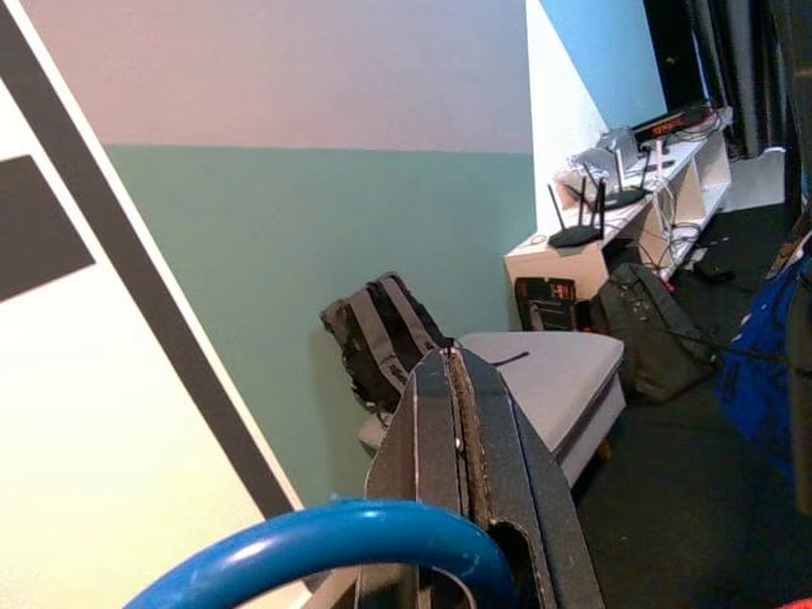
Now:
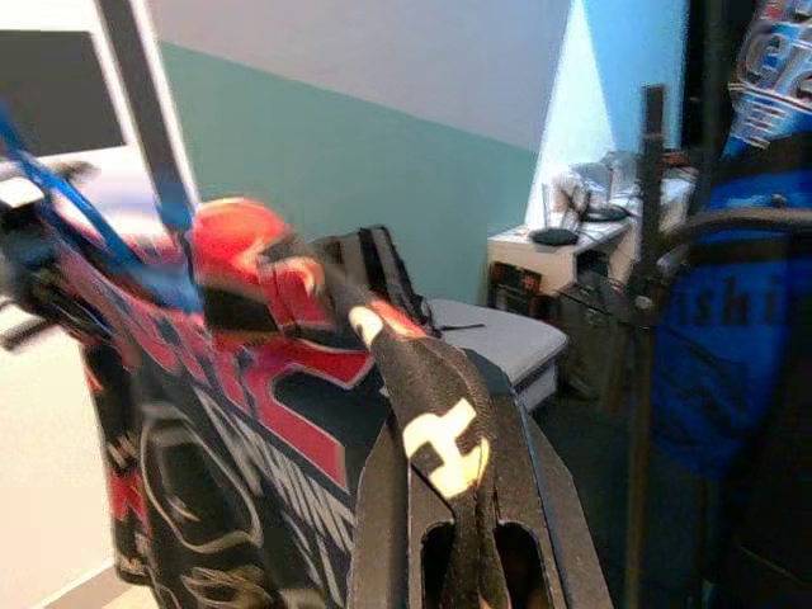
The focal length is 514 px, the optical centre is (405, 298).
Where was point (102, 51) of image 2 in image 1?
[47, 171]
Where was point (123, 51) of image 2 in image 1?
[71, 165]
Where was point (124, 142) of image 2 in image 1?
[94, 260]
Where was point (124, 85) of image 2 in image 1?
[80, 201]
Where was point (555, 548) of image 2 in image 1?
on the gripper
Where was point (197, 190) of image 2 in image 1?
[184, 291]
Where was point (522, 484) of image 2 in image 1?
on the gripper
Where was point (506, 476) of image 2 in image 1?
on the gripper
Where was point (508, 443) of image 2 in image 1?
on the gripper
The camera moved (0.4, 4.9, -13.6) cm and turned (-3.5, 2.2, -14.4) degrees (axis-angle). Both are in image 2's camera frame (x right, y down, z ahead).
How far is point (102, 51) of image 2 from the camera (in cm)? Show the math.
Same point in image 1: (47, 171)
Lens distortion: small
Without the rotation = (47, 171) rotated by (3.5, -2.2, 14.4) degrees = (58, 41)
Parallax in x = 58 - 102 = -44 px
Pixels from centre = 58 - 405 = -347 px
Depth = (focal length · move right - pixels from centre · move ahead) / parallax = (514 · 0.4 - (-347) · (-13.6)) / (-44) = (205.6 - 4719.2) / (-44) = -4513.6 / (-44) = 102.6 cm
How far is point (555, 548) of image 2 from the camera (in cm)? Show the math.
Same point in image 1: it moves with the camera, so can't triangulate
Depth by eye ≈ 6.5 cm
